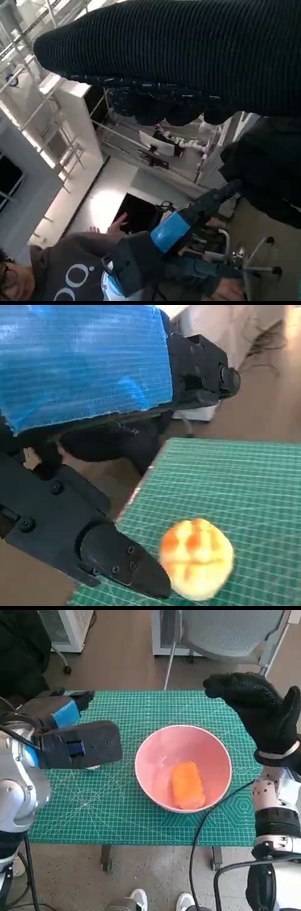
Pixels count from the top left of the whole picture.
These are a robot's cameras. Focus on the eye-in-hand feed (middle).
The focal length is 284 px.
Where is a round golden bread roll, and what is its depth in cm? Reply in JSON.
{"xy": [196, 558], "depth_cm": 26.3}
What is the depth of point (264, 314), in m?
2.495
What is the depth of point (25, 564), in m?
1.304
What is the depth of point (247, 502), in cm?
35.5
